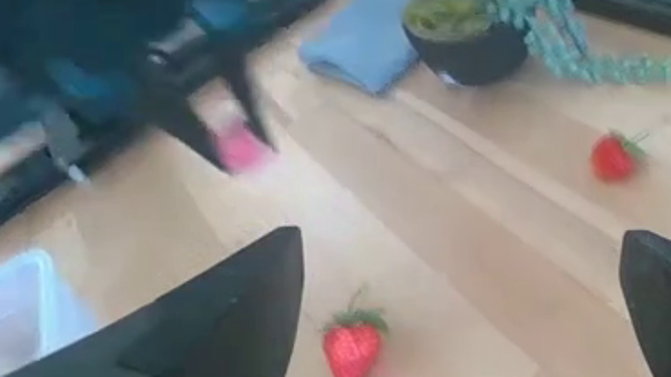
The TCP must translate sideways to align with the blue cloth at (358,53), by 6.6 cm left.
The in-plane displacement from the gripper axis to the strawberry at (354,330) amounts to 4.6 cm left and 13.9 cm down.
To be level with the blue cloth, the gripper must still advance 44.2 cm.
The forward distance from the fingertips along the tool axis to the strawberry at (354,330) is 17.0 cm.
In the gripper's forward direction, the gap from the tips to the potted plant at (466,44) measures 33.2 cm.
